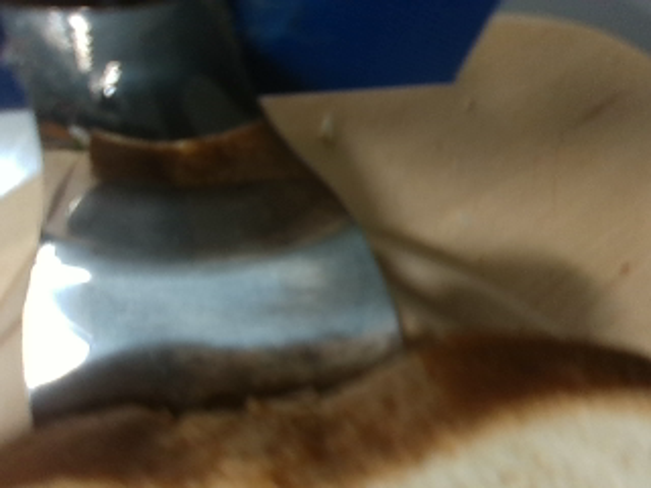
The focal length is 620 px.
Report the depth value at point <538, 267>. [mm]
Approximately 114 millimetres.
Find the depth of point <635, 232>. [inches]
Approximately 5 inches.
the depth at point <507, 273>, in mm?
Approximately 113 millimetres.
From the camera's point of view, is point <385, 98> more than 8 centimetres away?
Yep.
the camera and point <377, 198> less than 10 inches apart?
Yep.
